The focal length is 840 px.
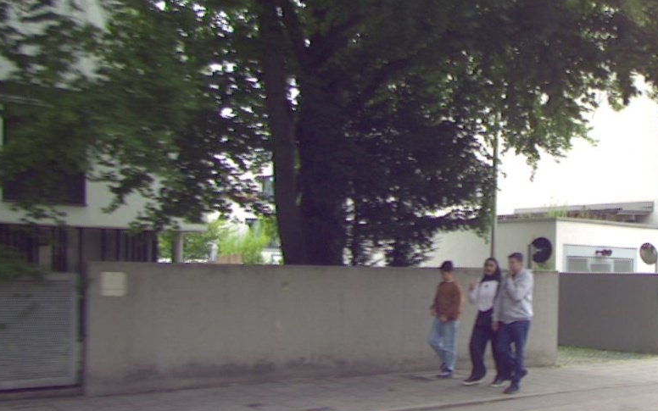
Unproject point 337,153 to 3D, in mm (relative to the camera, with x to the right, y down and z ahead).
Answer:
(142, -634, 11002)

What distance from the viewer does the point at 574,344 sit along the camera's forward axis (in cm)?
1724

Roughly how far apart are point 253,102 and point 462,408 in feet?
19.5

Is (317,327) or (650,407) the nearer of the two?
(650,407)

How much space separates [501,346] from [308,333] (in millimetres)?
2562

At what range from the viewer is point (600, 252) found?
19965 millimetres

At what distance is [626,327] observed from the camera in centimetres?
1640

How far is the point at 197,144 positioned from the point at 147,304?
98.8 inches

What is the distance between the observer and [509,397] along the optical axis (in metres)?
10.1

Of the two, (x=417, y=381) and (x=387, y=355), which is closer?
(x=417, y=381)

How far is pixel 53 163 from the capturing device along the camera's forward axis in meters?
12.0

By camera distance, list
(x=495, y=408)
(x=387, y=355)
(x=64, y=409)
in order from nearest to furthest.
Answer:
(x=64, y=409) < (x=495, y=408) < (x=387, y=355)

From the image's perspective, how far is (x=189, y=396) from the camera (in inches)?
378

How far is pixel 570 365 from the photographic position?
13385 mm

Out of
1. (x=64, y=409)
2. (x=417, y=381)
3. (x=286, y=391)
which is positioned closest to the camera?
(x=64, y=409)

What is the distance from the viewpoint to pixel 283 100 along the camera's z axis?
12.4m

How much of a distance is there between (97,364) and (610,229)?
14.2 meters

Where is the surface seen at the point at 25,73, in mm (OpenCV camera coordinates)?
(-2384, -994, 7227)

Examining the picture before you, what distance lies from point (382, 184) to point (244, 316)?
8.41 feet

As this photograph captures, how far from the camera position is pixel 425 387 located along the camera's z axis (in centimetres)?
1049

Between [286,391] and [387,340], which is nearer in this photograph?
[286,391]

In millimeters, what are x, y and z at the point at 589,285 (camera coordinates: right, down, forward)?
(5543, 1606, 17303)

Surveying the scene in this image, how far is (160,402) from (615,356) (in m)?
9.08
